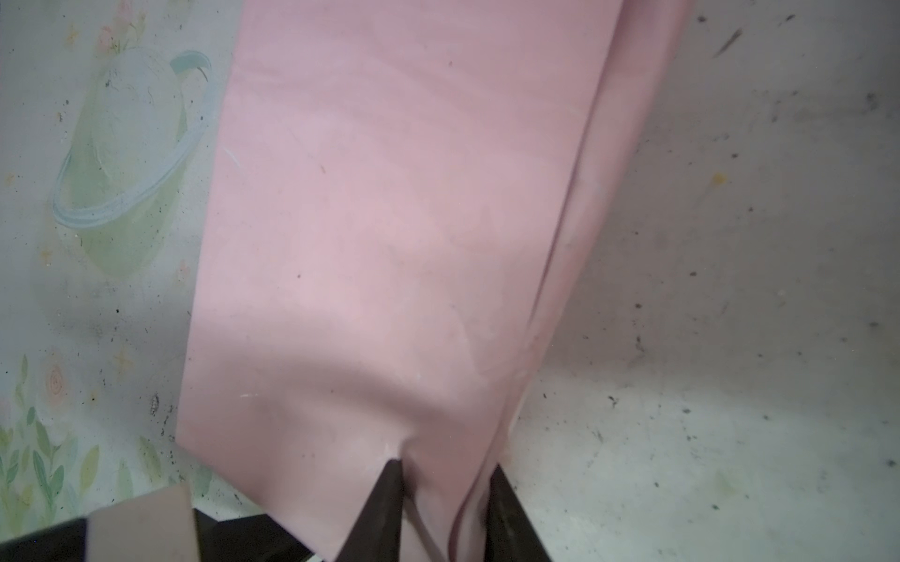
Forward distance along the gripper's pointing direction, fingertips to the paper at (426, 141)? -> Approx. 32 millimeters
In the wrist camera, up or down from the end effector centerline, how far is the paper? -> Up 84 millimeters
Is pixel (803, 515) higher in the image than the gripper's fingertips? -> No
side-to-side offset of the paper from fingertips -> Left 3 millimeters
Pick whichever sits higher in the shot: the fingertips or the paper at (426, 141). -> The paper at (426, 141)
